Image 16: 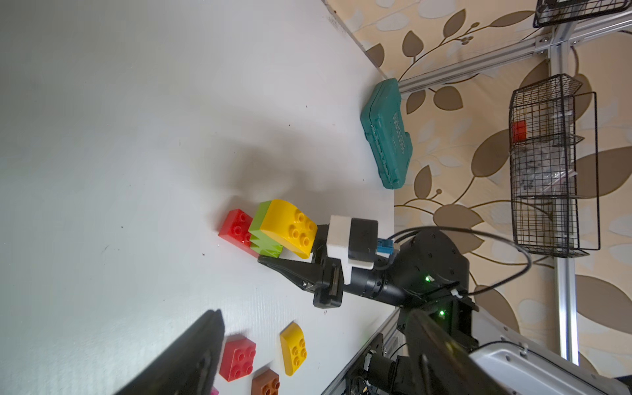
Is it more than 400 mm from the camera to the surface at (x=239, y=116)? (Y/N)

N

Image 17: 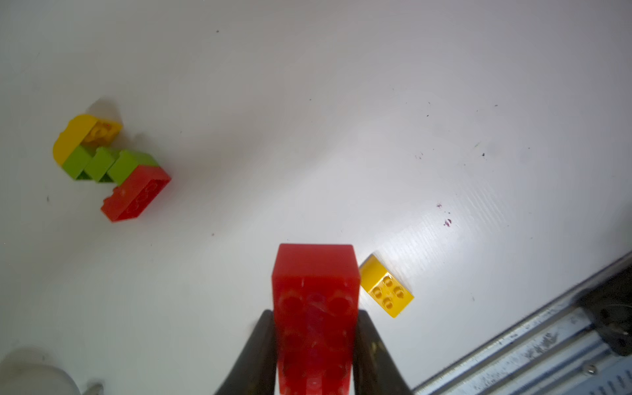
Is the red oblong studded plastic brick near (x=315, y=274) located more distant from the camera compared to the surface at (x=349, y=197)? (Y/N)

N

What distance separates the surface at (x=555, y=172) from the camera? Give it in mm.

241

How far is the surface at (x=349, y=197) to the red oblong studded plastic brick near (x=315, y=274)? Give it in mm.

181

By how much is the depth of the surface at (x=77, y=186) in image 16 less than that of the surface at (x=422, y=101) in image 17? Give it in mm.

72

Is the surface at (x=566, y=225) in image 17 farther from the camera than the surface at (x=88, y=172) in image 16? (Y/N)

Y

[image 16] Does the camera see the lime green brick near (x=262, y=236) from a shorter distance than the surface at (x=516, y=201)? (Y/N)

Y

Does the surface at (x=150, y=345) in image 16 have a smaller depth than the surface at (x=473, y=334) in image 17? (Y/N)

Y

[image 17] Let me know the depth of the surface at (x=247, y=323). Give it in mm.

268

